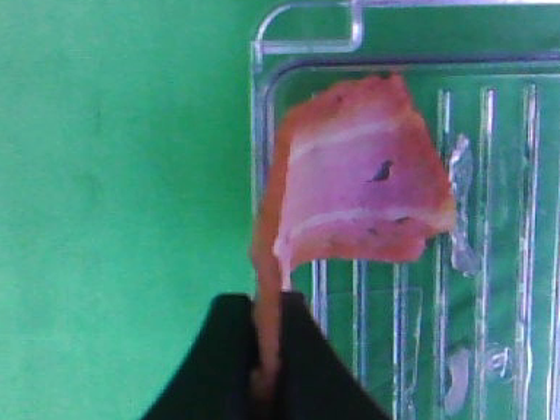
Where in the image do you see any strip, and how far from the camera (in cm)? (349, 174), 18.5 centimeters
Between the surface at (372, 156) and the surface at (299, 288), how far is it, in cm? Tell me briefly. Somewhere around 4.2 centimeters.
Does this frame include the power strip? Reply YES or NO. NO
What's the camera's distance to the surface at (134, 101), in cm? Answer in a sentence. I'd say 18.5 centimeters.
